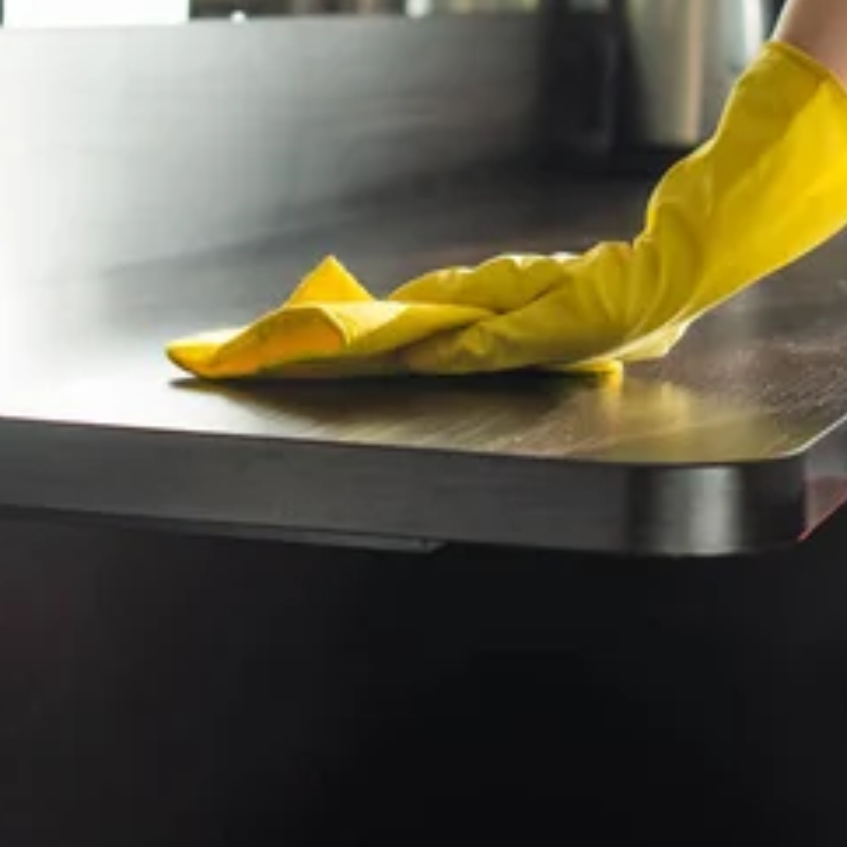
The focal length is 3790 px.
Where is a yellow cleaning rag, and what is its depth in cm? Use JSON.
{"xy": [323, 334], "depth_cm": 172.5}
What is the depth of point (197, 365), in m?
1.75
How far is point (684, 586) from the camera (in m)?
2.60
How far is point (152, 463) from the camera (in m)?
1.62
